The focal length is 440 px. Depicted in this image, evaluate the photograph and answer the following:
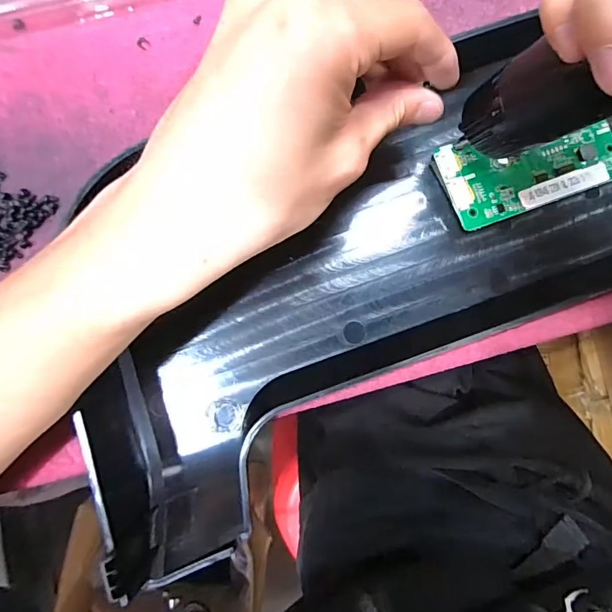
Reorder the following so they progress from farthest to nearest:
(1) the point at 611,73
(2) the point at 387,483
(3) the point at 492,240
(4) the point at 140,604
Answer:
(4) the point at 140,604 → (2) the point at 387,483 → (3) the point at 492,240 → (1) the point at 611,73

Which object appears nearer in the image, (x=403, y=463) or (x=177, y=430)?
(x=177, y=430)

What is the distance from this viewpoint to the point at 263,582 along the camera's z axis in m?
0.790

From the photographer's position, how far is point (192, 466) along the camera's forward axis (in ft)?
0.793

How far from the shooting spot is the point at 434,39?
0.136 metres

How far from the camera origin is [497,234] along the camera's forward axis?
22.6 centimetres

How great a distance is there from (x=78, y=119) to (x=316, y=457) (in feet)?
1.220

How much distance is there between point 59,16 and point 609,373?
863mm

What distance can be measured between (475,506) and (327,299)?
269 mm

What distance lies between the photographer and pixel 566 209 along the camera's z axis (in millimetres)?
222

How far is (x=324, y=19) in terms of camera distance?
0.352ft

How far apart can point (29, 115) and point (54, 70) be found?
0.029 m

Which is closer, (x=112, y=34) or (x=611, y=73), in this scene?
(x=611, y=73)

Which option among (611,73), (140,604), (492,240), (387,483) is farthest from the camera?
(140,604)

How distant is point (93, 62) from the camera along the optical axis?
0.243 m

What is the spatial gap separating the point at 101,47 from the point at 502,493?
0.444 meters

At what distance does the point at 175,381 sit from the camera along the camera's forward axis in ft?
0.799

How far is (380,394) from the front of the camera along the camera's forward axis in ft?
1.316

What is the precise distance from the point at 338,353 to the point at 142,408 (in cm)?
10.4

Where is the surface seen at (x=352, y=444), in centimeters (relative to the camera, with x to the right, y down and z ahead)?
(4.6, 12.3, 42.5)

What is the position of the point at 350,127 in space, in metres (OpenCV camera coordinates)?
(0.016, -0.062, 0.142)

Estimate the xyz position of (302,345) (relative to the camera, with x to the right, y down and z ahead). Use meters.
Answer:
(0.000, 0.019, 0.240)

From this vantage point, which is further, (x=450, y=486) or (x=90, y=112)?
(x=450, y=486)
